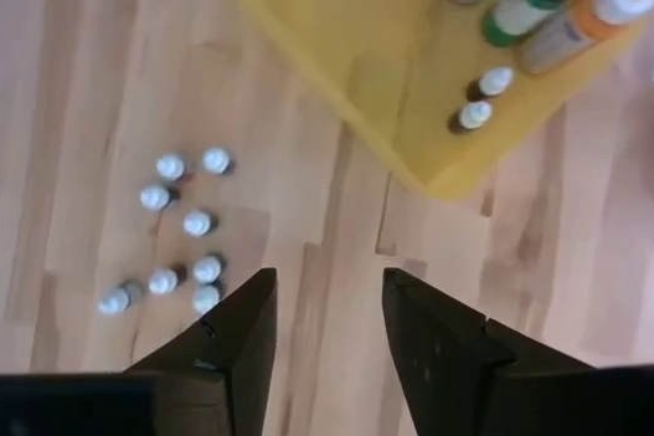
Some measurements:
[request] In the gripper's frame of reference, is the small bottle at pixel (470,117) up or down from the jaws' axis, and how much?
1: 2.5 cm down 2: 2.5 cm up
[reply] 2
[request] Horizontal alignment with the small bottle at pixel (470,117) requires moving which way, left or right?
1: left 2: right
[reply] 2
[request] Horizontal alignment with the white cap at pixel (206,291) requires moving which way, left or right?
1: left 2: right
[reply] 1
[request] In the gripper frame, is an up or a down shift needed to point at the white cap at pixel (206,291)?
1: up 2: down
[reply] 2
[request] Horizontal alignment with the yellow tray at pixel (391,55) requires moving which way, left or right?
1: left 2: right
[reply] 2
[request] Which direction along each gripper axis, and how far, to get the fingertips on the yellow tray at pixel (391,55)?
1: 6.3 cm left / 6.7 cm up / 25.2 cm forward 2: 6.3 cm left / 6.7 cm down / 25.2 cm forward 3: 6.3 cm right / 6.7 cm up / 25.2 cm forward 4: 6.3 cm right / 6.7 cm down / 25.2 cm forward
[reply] 3
